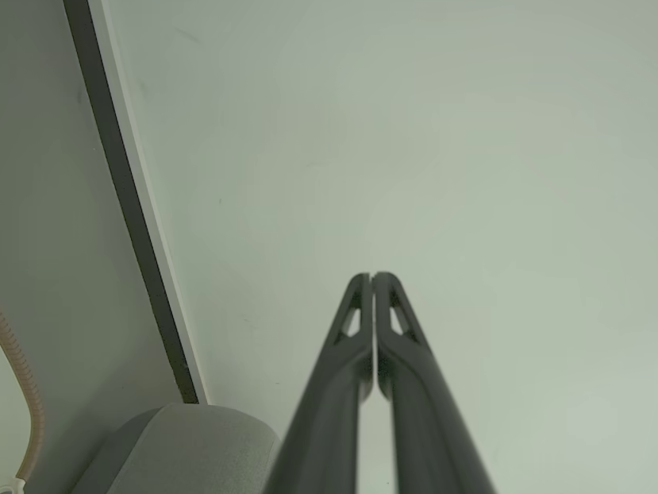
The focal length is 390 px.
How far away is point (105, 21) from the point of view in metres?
0.639

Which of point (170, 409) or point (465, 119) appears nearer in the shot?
point (465, 119)

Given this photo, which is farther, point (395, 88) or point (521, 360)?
point (521, 360)

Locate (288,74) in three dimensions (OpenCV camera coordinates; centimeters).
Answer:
(-6.4, -28.4, 64.9)

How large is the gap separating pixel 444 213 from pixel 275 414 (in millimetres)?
691

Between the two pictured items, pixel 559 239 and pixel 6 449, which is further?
pixel 559 239

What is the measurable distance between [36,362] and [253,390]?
0.501 m

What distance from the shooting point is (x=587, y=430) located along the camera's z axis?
0.930 m

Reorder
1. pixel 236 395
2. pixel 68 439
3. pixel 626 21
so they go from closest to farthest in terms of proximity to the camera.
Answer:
pixel 626 21 → pixel 68 439 → pixel 236 395

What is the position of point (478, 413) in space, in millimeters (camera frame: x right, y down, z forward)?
(381, 424, 943)

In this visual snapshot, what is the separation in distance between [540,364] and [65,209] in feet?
3.271

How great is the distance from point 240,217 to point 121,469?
46.9cm

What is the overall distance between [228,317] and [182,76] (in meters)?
0.498

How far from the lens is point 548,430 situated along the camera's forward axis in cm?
94.5

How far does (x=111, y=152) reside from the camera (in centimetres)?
74.5

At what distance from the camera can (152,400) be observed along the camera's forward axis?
2.970ft

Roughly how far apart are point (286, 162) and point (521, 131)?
1.361ft

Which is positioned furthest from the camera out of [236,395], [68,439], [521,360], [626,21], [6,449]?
[236,395]

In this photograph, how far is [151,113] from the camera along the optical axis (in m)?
0.708

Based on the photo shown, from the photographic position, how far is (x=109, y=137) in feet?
2.402

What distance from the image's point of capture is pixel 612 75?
57.9 cm

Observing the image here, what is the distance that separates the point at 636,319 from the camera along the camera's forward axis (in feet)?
2.515

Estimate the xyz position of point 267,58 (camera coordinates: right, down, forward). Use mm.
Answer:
(-98, -306, 642)
